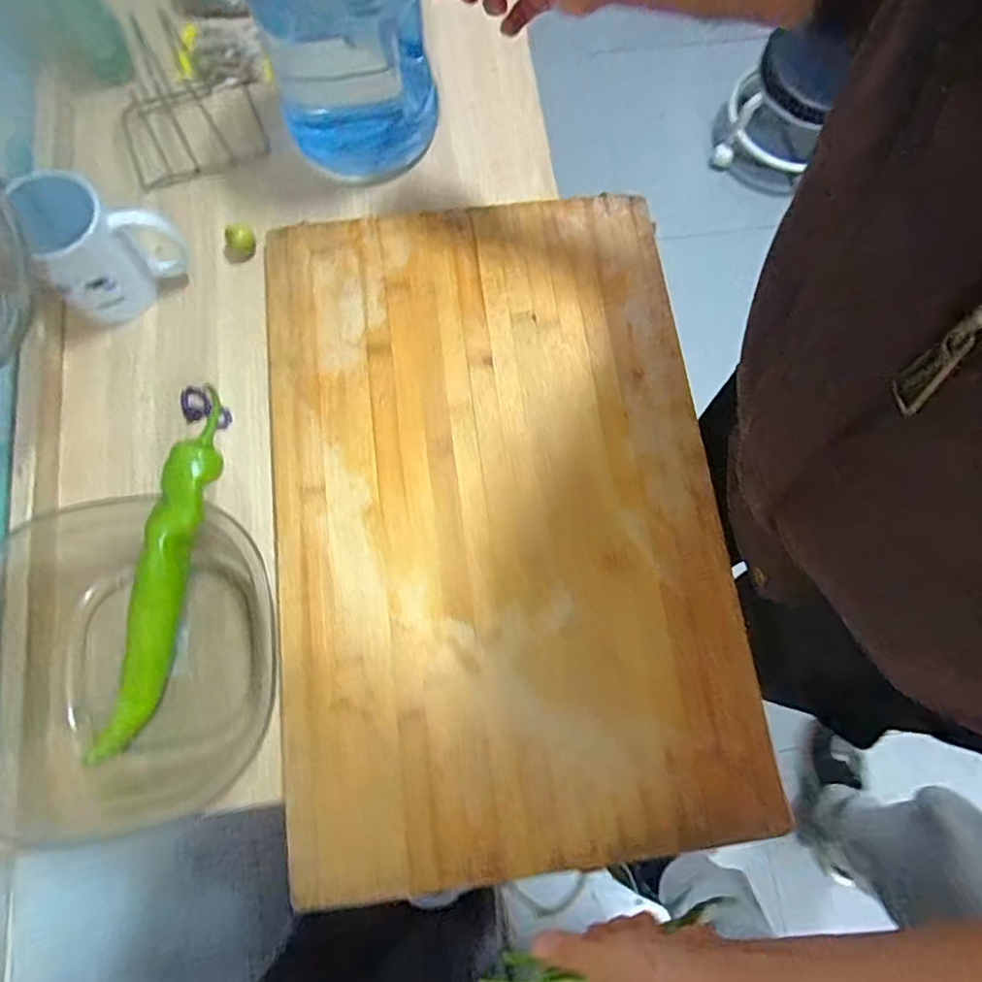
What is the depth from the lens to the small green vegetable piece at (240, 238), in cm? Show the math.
Edges: (224, 240), (256, 240)
True span parallel to the image plane: about 3.0 cm
Span in the image = 256 - 224 = 32 px
Focal length: about 570 px
Distance = focal length * true span / span in the image = 570 * 3.0 / 32 = 53.4 cm
